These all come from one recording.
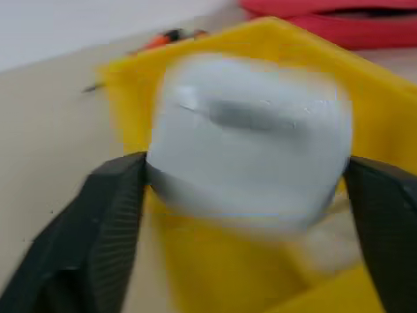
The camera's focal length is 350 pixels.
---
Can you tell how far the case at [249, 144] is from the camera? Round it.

0.09 m

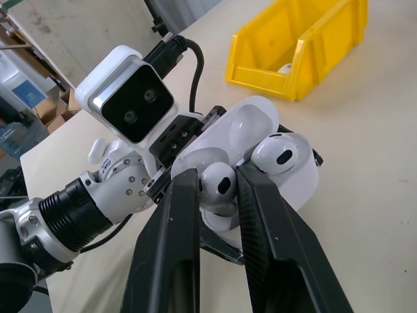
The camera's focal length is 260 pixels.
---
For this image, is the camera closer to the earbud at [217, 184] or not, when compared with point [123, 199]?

yep

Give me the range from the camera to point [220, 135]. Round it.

0.12 m

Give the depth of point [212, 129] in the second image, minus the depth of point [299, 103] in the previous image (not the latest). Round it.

0.04 m

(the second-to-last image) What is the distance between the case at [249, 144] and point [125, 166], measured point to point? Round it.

0.03 m

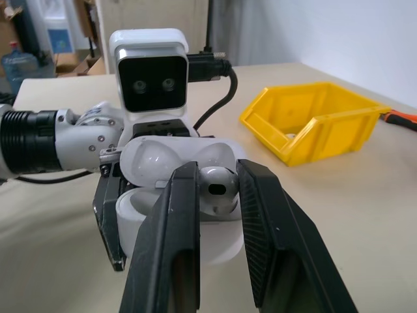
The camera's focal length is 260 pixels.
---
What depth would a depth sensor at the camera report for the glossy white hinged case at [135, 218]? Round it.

0.10 m

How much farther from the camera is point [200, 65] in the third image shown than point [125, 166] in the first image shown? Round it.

0.09 m

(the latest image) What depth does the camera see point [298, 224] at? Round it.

0.06 m

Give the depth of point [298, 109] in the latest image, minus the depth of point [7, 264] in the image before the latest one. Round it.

0.25 m

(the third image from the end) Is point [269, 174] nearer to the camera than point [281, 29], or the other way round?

point [269, 174]

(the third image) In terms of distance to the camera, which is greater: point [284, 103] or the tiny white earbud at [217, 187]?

point [284, 103]

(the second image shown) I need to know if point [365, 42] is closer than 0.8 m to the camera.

yep

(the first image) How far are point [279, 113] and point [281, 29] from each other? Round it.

0.17 m

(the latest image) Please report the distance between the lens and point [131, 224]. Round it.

0.10 m

